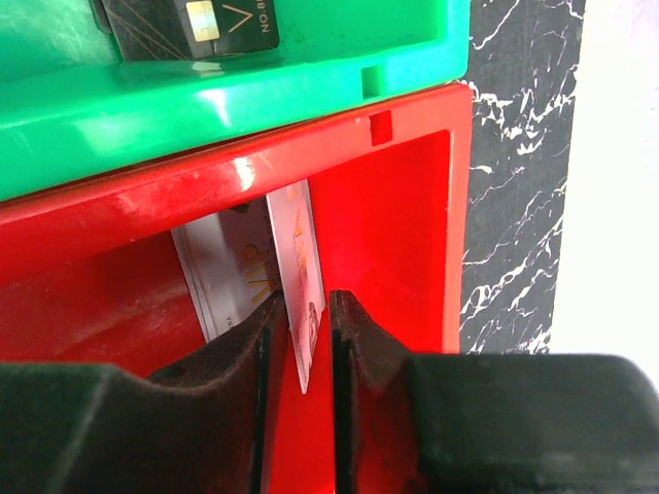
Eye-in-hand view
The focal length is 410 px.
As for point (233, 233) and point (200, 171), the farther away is point (233, 233).
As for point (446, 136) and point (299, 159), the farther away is point (446, 136).
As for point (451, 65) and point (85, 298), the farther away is point (85, 298).
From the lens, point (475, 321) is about 32.3 centimetres away.
